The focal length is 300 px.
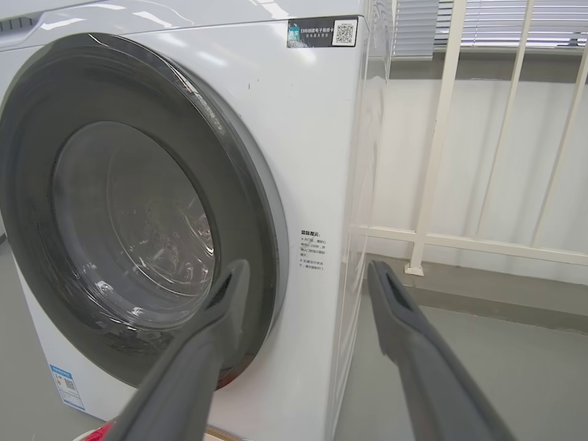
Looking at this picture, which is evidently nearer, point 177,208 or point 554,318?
point 177,208

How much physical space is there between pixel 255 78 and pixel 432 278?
1.16 m

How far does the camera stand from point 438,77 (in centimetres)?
117.7

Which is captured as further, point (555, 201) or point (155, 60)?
point (555, 201)

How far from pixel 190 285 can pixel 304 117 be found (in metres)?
0.32

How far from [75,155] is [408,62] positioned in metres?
1.19

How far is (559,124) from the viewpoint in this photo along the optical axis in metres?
1.07

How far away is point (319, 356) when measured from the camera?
387 mm

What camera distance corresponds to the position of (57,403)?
67.9 centimetres

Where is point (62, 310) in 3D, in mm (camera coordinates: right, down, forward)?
(-388, 151, 489)

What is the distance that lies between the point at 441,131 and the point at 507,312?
0.71 m

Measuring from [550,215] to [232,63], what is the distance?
1316mm

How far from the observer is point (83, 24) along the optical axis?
0.38 meters

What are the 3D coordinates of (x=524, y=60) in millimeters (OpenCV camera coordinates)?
(812, -564, 1067)

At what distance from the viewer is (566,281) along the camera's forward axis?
1.22 metres

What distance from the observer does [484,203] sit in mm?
1160

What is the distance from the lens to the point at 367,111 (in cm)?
39.0

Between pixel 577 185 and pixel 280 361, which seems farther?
pixel 577 185

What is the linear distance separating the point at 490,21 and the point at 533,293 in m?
1.01

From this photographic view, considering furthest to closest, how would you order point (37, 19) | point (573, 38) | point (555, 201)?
point (555, 201), point (573, 38), point (37, 19)

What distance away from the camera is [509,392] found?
74.3 centimetres

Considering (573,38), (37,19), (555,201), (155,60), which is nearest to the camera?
(155,60)

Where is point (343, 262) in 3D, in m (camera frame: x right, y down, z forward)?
(0.060, 0.052, 0.365)
